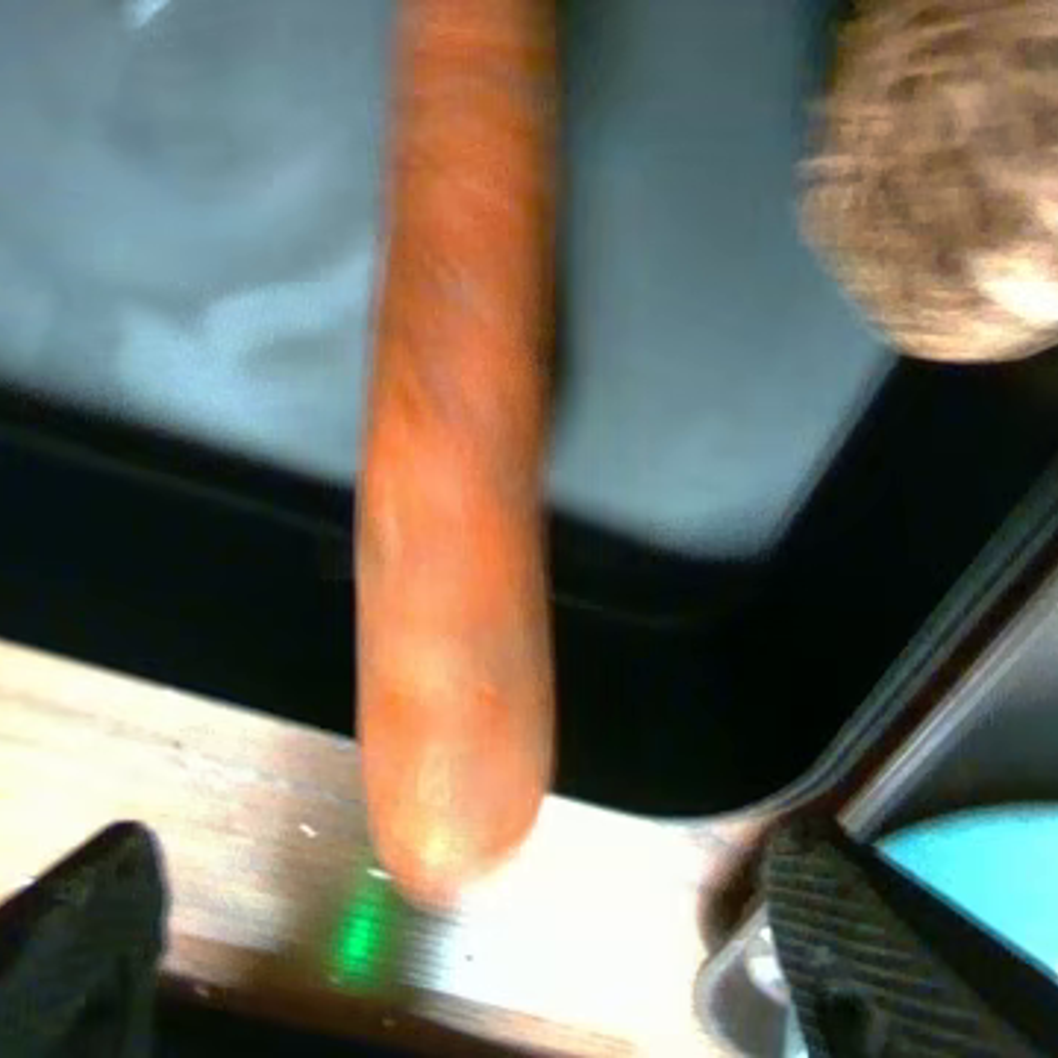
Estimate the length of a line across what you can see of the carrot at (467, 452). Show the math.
Physical span ≈ 2.3 cm
Edges: (366, 451), (542, 453)
Span in pixels = sqrt((542 - 366)^2 + (453 - 451)^2) = 176 px
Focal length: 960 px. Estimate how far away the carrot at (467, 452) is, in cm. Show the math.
Depth = focal length * physical span / span in pixels = 960 * 2.3 / 176 = 12.5 cm
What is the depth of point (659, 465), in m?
0.170
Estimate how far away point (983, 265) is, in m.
0.111
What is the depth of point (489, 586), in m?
0.123
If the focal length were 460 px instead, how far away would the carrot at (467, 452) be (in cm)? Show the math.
Depth = focal length * physical span / span in pixels = 460 * 2.3 / 176 = 6.0 cm
